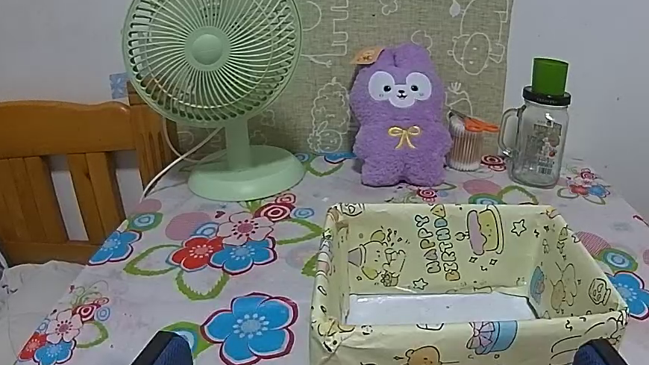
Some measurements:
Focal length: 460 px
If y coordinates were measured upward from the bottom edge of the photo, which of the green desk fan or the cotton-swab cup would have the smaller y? the cotton-swab cup
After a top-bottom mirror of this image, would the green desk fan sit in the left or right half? left
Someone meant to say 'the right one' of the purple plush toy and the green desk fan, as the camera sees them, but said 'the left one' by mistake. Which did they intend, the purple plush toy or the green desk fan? the purple plush toy
